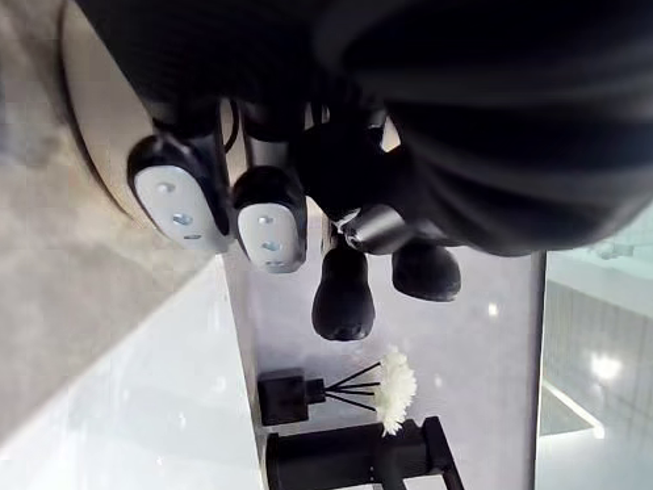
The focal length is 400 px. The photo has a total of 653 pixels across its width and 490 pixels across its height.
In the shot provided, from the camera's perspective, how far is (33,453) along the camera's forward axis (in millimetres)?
73

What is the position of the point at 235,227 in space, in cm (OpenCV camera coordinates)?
(-2.5, -0.4, 11.1)

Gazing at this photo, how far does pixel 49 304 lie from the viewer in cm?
10.7

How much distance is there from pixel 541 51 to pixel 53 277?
0.400 ft

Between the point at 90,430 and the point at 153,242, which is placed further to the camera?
the point at 153,242

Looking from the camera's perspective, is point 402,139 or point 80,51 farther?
point 80,51

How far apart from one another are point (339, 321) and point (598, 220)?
0.251 ft

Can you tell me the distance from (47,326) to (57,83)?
73 mm

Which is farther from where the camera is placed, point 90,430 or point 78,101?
point 78,101

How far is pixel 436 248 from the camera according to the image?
10.6 cm

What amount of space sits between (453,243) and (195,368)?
0.561 ft

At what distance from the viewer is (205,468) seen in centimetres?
19.9

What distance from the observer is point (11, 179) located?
0.328ft

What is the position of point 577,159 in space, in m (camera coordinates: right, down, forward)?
(0.031, -0.010, 0.049)

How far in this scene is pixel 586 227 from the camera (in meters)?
0.058

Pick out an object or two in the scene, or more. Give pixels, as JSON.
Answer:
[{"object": "tap", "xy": [360, 463]}, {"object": "diffuser", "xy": [294, 396]}]

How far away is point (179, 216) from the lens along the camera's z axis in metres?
0.106

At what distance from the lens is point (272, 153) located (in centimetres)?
10.0
